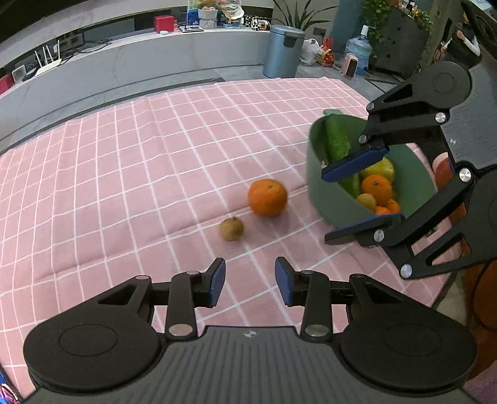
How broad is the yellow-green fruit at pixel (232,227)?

roughly 2.5 centimeters

